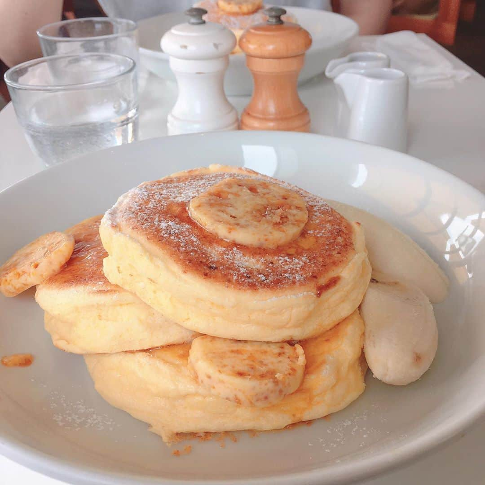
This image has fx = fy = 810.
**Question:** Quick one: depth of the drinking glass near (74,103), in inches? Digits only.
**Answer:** 23

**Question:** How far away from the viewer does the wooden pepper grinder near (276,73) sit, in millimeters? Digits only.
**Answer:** 594

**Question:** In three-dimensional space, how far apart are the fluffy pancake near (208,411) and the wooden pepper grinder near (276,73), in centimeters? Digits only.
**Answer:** 29

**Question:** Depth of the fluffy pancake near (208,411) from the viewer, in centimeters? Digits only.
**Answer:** 40

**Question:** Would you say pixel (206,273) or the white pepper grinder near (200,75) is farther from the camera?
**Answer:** white pepper grinder near (200,75)

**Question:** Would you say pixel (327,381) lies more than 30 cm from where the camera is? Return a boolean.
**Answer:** True

